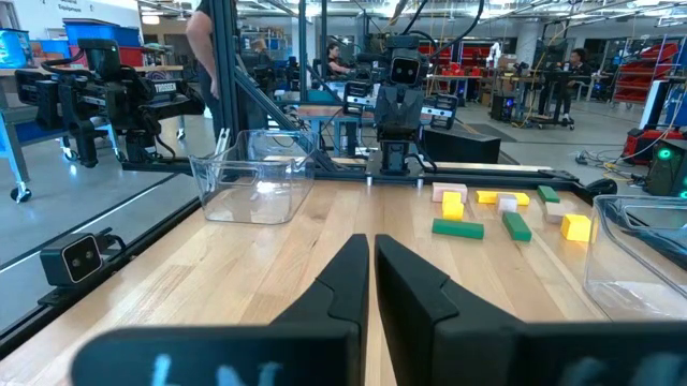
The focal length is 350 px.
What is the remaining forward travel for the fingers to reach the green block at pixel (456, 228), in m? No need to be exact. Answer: Around 0.37 meters to go.
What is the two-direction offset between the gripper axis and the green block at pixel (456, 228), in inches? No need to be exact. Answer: The gripper should go 6 inches right and 7 inches down.
